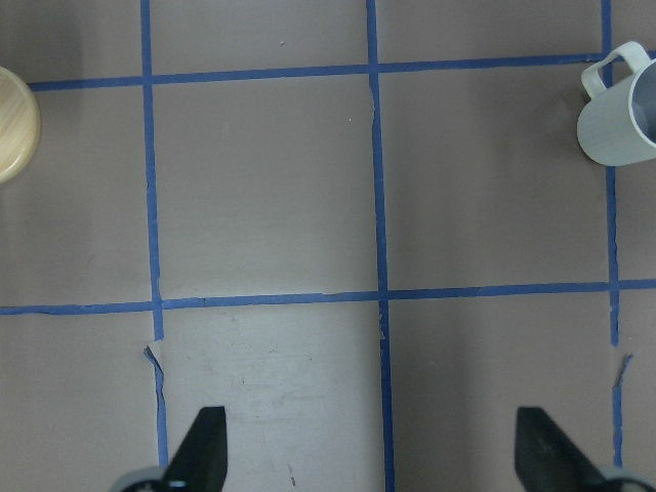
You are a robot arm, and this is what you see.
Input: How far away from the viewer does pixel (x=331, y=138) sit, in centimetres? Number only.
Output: 50
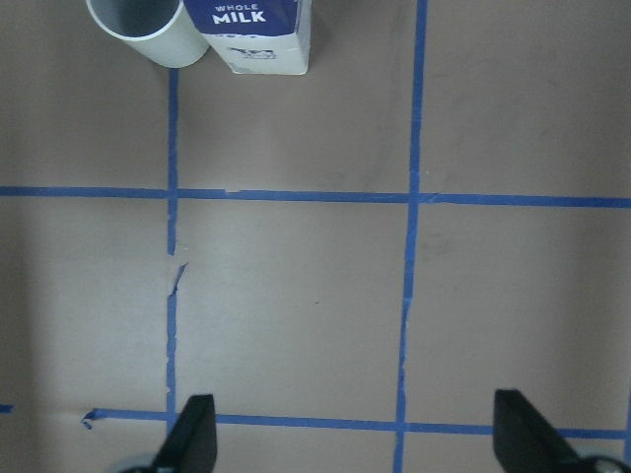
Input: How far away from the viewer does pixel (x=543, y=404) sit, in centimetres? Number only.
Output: 47
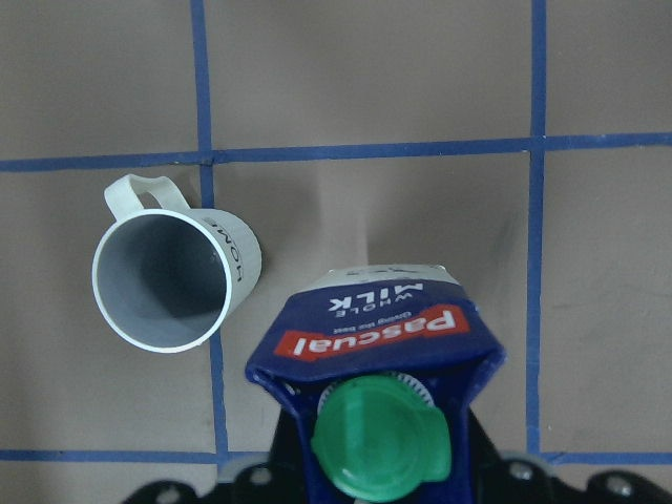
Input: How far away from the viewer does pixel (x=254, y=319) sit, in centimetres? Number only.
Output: 38
